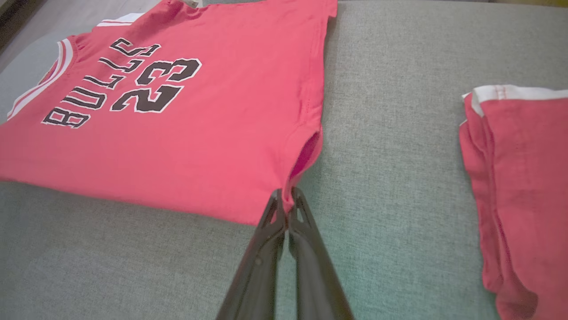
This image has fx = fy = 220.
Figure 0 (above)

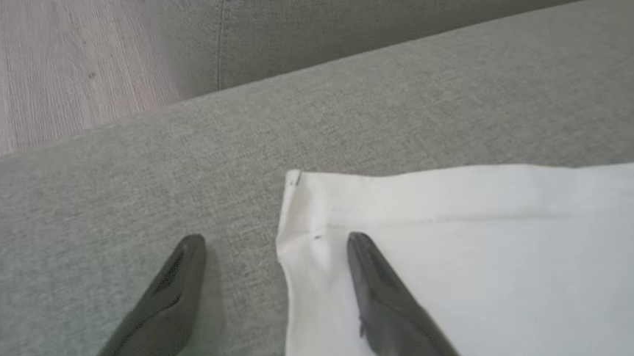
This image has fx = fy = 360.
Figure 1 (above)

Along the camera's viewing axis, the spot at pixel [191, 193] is 11.0 cm out.
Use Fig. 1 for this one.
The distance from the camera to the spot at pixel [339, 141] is 12.7 cm.
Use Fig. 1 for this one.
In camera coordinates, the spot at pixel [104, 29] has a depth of 59.4 cm.
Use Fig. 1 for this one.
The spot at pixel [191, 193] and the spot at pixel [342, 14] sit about 21.6 cm from each other.
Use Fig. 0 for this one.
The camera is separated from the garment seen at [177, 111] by 20.3 cm.
